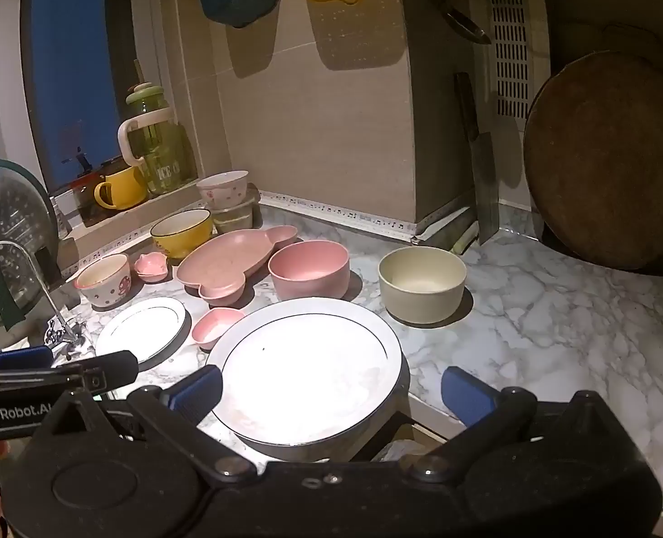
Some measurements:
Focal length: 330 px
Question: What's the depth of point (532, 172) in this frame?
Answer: Approx. 46.6 cm.

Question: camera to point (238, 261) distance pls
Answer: Approx. 60.7 cm.

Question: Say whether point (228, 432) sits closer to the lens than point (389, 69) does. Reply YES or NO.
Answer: YES.

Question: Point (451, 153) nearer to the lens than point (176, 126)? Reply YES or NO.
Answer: YES.

